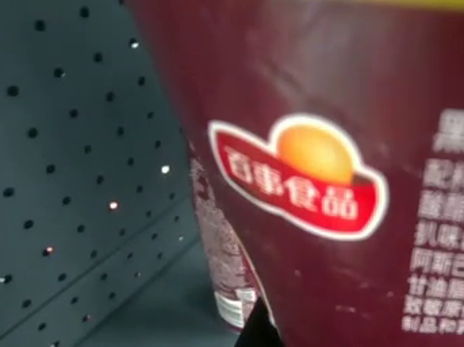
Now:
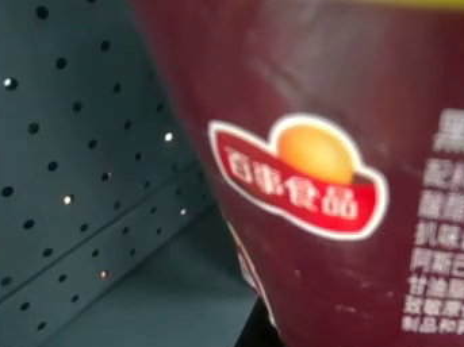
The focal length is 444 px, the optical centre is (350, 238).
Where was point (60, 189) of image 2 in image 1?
[36, 244]
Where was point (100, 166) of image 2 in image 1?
[75, 220]
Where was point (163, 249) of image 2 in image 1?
[142, 291]
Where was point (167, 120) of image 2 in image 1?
[138, 174]
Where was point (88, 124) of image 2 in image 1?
[61, 183]
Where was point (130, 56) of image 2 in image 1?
[99, 118]
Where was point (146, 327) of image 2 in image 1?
out of view
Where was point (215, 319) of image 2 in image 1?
out of view
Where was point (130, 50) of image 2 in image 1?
[98, 113]
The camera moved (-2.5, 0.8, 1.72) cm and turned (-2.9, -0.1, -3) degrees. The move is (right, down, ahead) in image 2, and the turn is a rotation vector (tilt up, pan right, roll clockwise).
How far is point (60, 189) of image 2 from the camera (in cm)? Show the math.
Match in image 1: (36, 244)
Lens distortion: small
Without the rotation = (36, 244) rotated by (2.9, 0.1, 3) degrees = (37, 205)
Parallax in x = 37 - 60 = -23 px
Pixels from centre = 37 - 350 = -313 px
Depth = (focal length · move right - pixels from centre · move ahead) / parallax = (444 · (-2.5) - (-313) · 1.72) / (-23) = (-1110 - (-538.36)) / (-23) = -571.64 / (-23) = 24.9 cm
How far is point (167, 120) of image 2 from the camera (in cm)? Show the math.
Match in image 1: (138, 174)
Lens distortion: small
Without the rotation = (138, 174) rotated by (2.9, 0.1, 3) degrees = (141, 140)
Parallax in x = 141 - 167 = -26 px
Pixels from centre = 141 - 350 = -209 px
Depth = (focal length · move right - pixels from centre · move ahead) / parallax = (444 · (-2.5) - (-209) · 1.72) / (-26) = (-1110 - (-359.48)) / (-26) = -750.52 / (-26) = 28.9 cm
